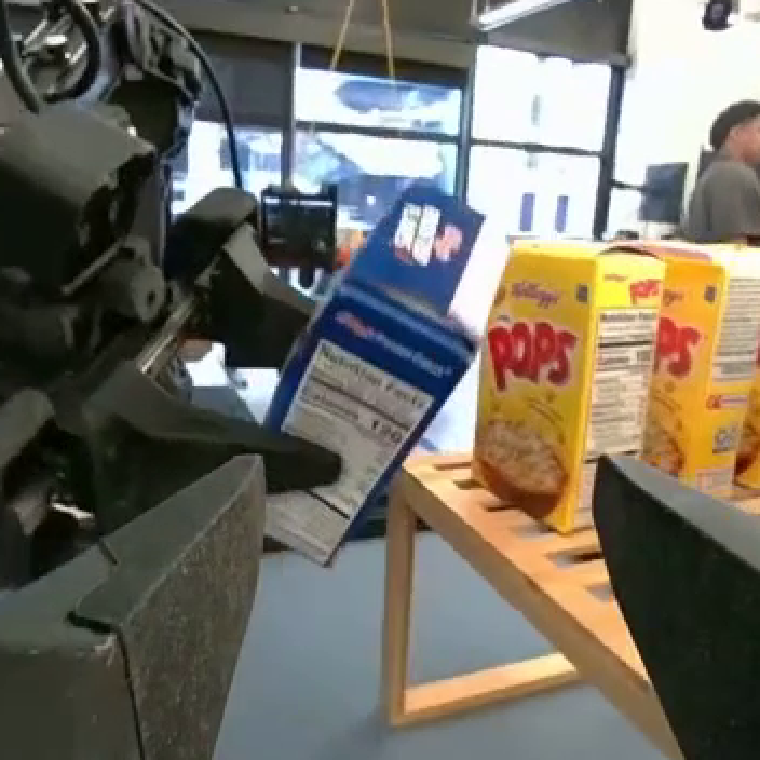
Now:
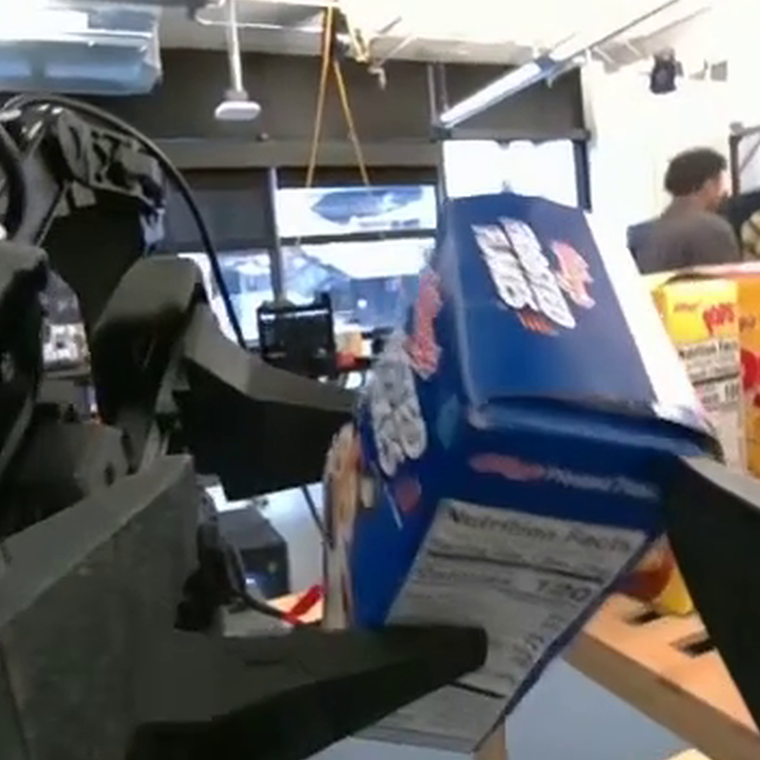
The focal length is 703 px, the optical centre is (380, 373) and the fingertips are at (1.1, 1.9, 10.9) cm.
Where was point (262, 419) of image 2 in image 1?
[262, 312]
